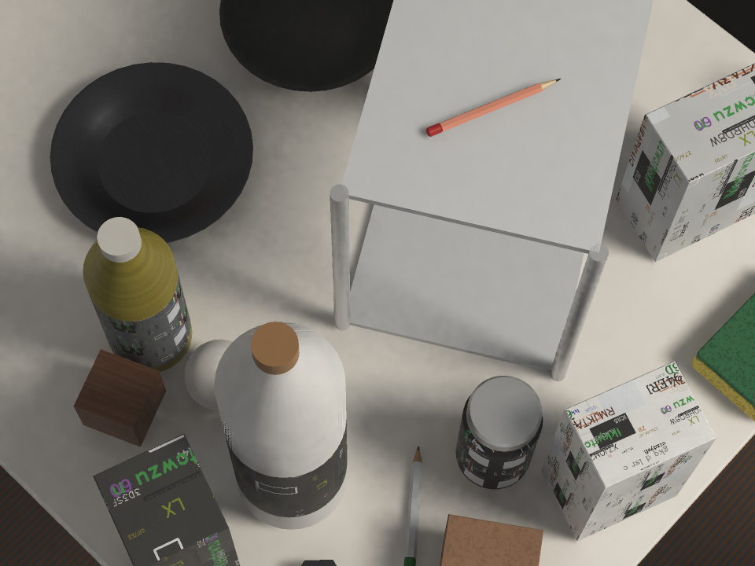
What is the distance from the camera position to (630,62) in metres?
1.203

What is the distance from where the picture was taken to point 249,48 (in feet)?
4.851

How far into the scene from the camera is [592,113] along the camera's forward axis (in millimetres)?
1188

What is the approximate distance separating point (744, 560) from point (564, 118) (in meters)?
1.048

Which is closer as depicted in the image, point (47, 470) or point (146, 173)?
point (47, 470)

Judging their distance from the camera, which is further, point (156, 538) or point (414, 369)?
point (414, 369)

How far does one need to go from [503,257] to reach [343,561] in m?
0.288

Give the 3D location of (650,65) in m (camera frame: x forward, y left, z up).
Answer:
(1.494, -0.240, 0.191)

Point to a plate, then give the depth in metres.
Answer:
(152, 150), 1.453 metres

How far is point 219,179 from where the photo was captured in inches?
56.59

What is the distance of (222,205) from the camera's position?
1.416 meters

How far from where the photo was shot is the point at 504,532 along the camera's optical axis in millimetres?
1277

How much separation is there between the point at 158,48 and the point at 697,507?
0.973 m

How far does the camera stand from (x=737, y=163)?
4.247 feet

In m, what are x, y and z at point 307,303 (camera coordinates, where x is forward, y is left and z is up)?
(1.407, 0.058, -0.017)

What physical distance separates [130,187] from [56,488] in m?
0.265

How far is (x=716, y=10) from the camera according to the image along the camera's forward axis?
1817 millimetres

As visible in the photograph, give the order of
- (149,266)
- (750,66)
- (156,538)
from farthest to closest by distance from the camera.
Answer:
(750,66) → (149,266) → (156,538)
